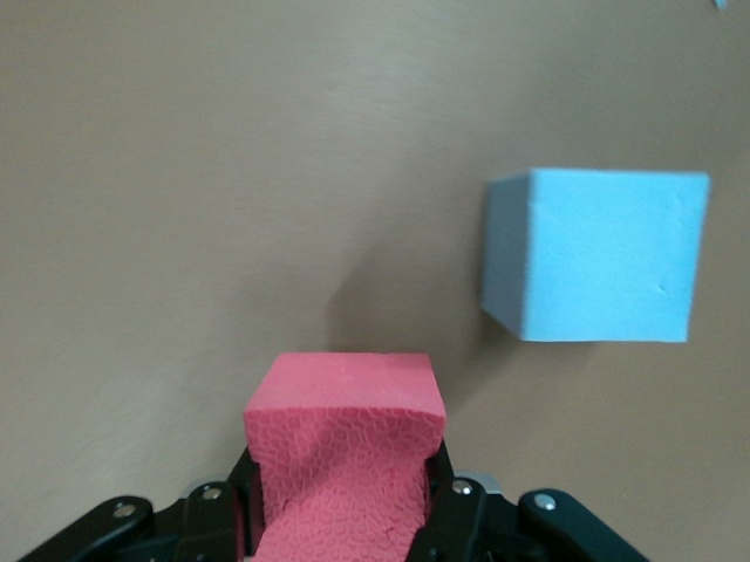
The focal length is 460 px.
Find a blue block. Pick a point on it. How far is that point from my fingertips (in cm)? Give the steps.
Where the fingertips would meet: at (347, 447), depth ≈ 16.4 cm
Blue block: at (592, 248), depth ≈ 15.4 cm
Ahead = object depth − fingertip depth = 15.4 − 16.4 = -1.0 cm
Right of the fingertips ≈ 8.4 cm
Down from the fingertips ≈ -7.1 cm
Total distance = √(ahead² + right² + down²) = √((-1.0)² + 8.4² + (-7.1)²) = 11.0 cm
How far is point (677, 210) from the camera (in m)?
0.152
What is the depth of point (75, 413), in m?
0.220
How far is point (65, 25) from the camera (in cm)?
19.3
